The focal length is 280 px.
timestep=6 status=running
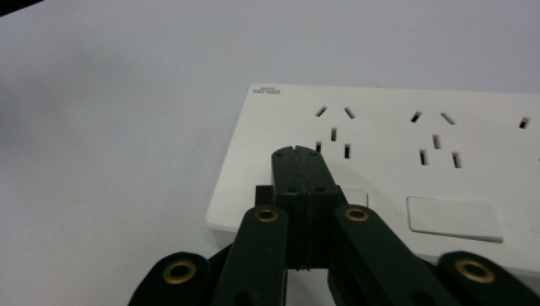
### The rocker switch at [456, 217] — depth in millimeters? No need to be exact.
99 mm.

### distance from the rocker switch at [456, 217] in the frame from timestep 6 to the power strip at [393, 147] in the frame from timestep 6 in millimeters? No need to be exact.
36 mm.

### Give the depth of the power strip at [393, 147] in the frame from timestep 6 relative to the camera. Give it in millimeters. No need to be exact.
120 mm.

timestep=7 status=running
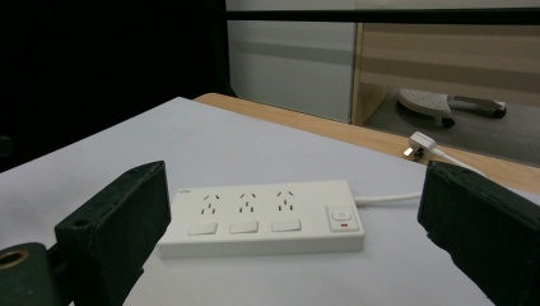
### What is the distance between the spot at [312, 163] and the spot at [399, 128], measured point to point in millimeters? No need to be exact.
1441 mm.

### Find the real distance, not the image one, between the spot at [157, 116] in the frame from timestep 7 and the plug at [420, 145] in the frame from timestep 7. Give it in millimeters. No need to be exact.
522 mm.

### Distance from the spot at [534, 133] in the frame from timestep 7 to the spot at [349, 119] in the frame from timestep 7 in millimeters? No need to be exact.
973 mm.

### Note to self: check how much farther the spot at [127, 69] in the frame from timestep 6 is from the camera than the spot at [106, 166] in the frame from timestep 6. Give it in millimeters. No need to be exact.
59 mm.

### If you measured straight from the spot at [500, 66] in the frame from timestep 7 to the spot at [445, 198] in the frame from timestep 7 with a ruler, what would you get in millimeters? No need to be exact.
1393 mm.

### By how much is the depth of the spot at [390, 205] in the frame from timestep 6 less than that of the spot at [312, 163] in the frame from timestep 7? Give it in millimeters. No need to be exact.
306 mm.

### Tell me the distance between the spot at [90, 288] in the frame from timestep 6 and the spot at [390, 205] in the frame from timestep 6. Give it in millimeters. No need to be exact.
134 mm.

